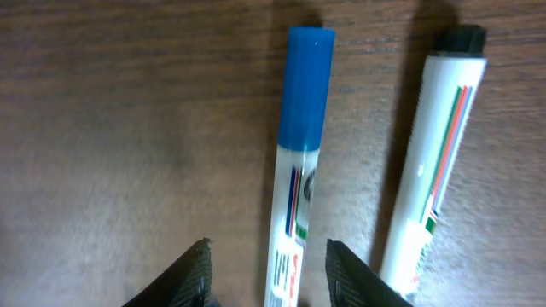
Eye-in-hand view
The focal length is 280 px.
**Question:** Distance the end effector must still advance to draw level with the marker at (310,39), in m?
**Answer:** about 0.017 m

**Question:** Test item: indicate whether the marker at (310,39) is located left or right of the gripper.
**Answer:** right

